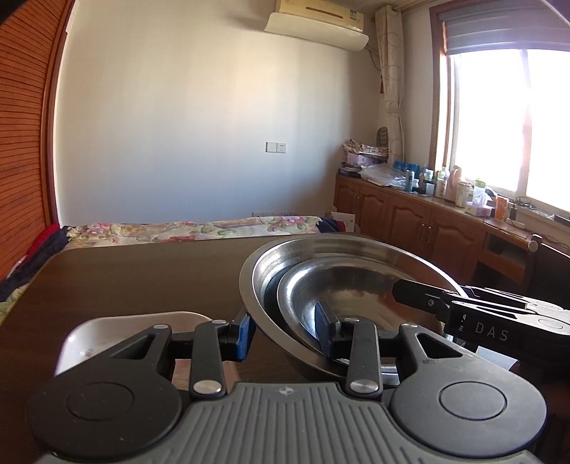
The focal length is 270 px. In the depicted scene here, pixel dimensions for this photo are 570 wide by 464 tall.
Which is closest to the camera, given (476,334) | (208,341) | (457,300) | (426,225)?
(208,341)

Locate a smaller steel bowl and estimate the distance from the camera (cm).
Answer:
[342, 286], 20.9 cm

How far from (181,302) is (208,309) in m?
0.039

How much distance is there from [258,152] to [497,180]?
184.8 cm

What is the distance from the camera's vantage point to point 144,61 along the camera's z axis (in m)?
1.475

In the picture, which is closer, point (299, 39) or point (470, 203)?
point (470, 203)

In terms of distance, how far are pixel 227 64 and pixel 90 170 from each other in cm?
140.4

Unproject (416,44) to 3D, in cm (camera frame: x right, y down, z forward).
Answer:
(109.3, -171.3, 154.1)

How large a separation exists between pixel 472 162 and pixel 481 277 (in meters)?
0.934

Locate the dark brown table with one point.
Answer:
(143,278)

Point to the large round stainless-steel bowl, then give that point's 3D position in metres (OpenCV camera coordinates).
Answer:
(264, 271), at (-0.015, 0.016, 0.176)

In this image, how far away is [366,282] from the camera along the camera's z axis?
212 mm

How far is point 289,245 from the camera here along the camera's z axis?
202mm

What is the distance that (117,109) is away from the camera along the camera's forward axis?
1.551 meters

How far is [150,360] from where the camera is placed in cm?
6.8

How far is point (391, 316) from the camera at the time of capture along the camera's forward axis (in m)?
0.197

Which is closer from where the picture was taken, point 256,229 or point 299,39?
point 256,229

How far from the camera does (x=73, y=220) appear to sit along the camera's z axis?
1712 millimetres

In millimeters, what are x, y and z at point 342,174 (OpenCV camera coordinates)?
(495, -653, 2286)

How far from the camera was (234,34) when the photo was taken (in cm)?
162.4
